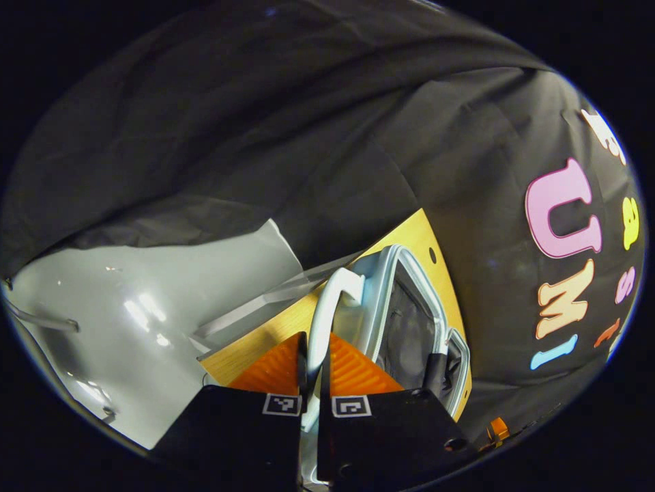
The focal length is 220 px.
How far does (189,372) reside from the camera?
60.0cm

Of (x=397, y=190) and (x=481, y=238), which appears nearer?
(x=481, y=238)

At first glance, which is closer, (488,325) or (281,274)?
(488,325)

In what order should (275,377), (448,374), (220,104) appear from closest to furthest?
(275,377), (220,104), (448,374)

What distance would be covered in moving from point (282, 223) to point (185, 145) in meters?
0.730

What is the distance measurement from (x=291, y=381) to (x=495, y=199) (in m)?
0.710

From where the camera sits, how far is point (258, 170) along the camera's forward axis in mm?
610

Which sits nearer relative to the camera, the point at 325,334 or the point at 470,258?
the point at 325,334

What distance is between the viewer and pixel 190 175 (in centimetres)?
46.5

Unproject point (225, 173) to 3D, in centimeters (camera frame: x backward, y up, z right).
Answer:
(-53.9, 23.6, -28.6)

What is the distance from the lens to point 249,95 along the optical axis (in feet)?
0.961

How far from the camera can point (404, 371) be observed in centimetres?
21.2

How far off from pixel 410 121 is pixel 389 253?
0.588 metres

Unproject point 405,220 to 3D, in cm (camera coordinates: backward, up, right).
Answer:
(-51.5, 7.2, 19.4)

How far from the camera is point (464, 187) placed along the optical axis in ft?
1.833

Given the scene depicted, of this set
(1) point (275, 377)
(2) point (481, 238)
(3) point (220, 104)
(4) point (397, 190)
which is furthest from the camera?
(4) point (397, 190)

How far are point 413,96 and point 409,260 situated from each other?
597 millimetres

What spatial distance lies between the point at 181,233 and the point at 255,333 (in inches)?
28.58

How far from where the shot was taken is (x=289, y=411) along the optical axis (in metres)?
0.054

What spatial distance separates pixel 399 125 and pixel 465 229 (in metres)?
0.429

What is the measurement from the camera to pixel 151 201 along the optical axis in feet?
1.473

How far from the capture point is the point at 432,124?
0.517 metres

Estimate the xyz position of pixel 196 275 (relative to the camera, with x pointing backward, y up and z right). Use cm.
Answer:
(-77.9, -13.4, -53.8)
